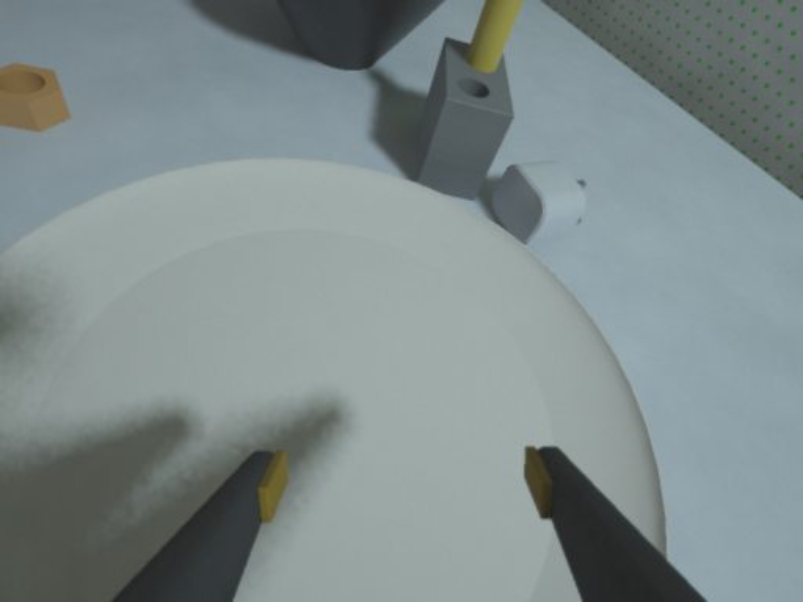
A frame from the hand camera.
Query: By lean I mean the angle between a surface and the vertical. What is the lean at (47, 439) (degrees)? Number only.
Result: 90
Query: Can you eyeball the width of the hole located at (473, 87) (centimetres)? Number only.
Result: 1.9
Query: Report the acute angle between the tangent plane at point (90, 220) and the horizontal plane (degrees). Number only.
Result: 29
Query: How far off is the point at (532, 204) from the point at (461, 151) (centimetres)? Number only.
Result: 5.1
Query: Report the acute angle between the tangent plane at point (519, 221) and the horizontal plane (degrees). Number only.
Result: 90
